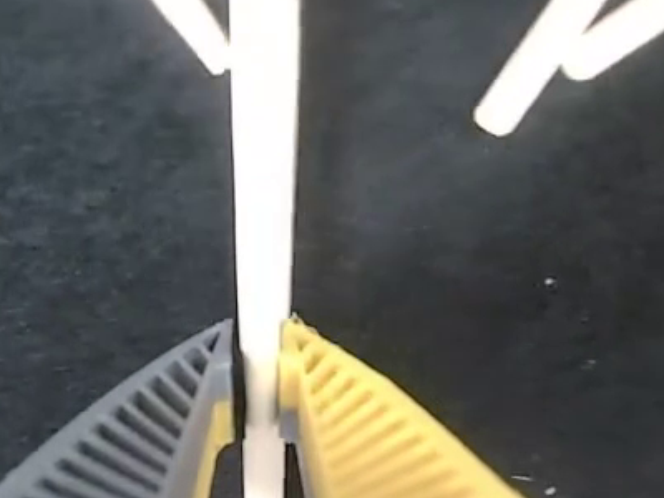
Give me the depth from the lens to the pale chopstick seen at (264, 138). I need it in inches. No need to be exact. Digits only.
4
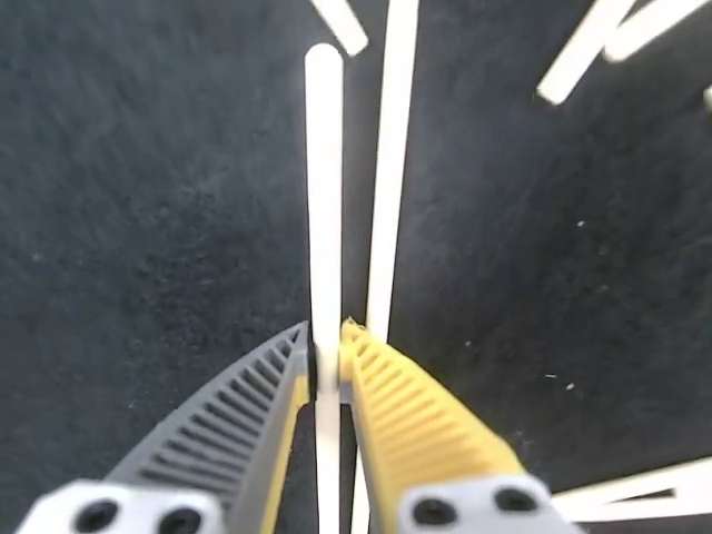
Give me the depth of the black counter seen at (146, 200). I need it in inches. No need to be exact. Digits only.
5
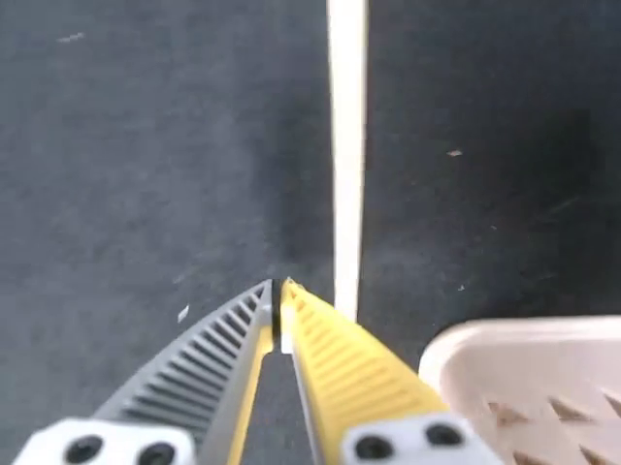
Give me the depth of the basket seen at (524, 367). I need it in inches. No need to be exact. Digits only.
6
